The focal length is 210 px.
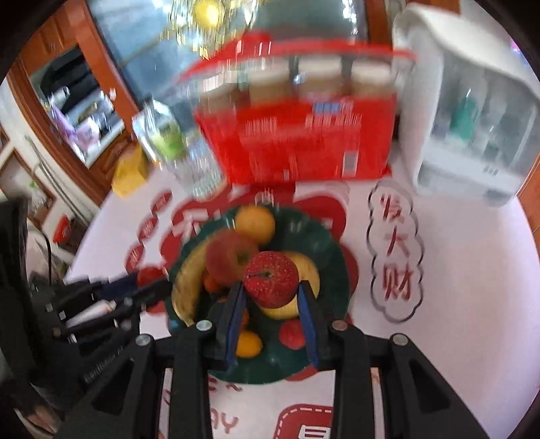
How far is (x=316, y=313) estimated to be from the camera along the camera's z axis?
0.287 ft

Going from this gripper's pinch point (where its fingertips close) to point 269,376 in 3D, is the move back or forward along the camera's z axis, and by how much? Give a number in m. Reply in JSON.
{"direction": "forward", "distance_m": 0.044}

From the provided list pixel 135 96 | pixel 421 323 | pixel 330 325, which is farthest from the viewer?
pixel 135 96

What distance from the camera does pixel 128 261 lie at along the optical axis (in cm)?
32.6

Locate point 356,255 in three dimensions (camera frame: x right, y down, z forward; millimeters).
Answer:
(109, 30, 246)

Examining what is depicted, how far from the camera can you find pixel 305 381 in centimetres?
18.1

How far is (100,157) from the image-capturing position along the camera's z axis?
2.992 ft

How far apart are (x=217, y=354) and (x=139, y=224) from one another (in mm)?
406

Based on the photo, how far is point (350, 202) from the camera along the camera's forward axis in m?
0.289

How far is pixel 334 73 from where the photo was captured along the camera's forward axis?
0.176 m

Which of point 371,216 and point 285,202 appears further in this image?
point 285,202

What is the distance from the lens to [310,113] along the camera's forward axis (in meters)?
0.213

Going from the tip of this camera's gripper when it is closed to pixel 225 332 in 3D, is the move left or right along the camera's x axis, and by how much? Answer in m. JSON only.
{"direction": "left", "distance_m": 0.020}

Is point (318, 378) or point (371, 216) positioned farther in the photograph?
point (371, 216)

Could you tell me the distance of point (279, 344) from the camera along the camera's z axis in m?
0.203

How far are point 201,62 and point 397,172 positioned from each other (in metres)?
0.352

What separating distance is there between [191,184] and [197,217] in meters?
0.063

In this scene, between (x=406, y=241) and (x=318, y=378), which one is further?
(x=406, y=241)

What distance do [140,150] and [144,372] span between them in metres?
0.624

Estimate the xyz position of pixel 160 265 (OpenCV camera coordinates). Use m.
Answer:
(-0.182, 0.055, 0.304)

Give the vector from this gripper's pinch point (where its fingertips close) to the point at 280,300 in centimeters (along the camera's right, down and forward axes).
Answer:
(0.5, 0.2, -1.6)

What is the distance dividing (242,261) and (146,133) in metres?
0.426

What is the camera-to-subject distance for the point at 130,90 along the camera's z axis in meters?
0.361

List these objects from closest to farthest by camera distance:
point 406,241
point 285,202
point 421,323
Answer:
point 421,323
point 406,241
point 285,202

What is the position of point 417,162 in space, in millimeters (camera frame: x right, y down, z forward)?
(206, -97, 224)

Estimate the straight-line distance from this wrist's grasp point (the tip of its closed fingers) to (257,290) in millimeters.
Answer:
20

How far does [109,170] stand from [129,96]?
36.43 inches
